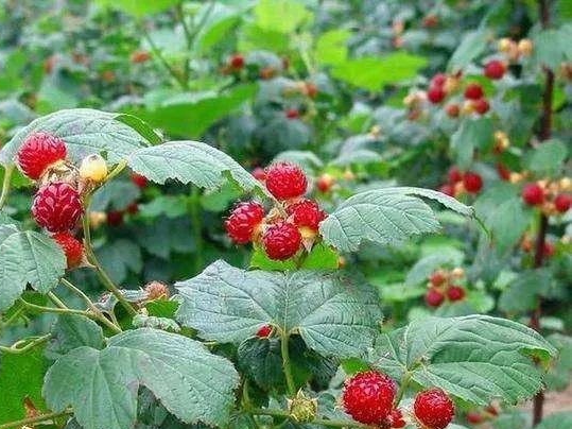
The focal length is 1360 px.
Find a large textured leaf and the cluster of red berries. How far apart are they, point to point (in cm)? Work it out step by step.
Large textured leaf: pixel (282, 306), depth ≈ 41.9 cm
Cluster of red berries: pixel (280, 218), depth ≈ 42.2 cm
Offset in the image plane ≈ 2.7 cm
Depth offset = 42.2 - 41.9 = 0.3 cm
Distance = sqrt(offset in the image plane^2 + depth offset^2) = sqrt(2.7^2 + 0.3^2) = 2.7 cm
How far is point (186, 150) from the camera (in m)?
0.406
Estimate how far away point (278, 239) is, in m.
0.408
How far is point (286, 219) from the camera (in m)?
0.419
